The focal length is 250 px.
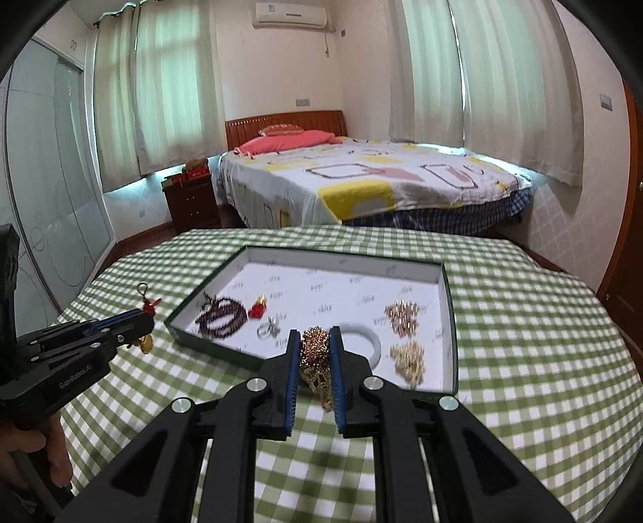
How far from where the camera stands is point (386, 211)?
63.6 centimetres

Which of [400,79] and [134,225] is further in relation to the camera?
[134,225]

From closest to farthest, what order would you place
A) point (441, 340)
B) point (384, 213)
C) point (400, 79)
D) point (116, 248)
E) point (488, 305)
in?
point (441, 340) → point (488, 305) → point (384, 213) → point (400, 79) → point (116, 248)

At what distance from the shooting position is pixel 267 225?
39.40 inches

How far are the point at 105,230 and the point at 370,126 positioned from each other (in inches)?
116.80

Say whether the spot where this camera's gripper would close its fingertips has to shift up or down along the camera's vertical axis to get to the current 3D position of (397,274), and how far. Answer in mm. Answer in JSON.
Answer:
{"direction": "up", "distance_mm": 40}

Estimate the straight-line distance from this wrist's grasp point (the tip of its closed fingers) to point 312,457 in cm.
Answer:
11.9

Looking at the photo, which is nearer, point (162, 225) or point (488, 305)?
point (488, 305)

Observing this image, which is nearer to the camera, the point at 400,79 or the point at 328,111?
the point at 400,79

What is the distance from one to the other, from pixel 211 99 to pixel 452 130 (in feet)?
6.91

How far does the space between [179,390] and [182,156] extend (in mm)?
2425

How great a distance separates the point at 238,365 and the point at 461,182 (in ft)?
3.38

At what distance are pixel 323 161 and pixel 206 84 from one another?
1.84 m

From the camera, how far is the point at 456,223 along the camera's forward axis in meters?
0.82

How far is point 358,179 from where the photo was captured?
2.116 ft

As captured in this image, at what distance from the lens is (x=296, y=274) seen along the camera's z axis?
1.292 ft

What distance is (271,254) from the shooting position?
1.369 feet

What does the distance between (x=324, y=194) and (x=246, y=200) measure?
33.19 inches

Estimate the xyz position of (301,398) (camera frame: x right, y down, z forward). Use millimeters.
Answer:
(-12, 117, 217)

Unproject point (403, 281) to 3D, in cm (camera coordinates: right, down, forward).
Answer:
(13.4, 0.6, 35.1)

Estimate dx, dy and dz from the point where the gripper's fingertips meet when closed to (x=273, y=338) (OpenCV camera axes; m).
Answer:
(-0.048, 0.036, 0.155)

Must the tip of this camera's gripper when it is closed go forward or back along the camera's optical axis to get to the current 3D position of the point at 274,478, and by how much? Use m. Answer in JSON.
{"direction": "forward", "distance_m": 0.020}

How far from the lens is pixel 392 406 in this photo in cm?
6.1

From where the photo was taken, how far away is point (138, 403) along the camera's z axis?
0.668ft

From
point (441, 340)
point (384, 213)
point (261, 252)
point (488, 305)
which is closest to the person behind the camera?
point (441, 340)

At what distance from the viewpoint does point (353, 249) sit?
426 millimetres

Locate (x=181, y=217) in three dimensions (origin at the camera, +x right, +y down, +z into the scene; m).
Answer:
(-1.194, -0.538, 1.972)
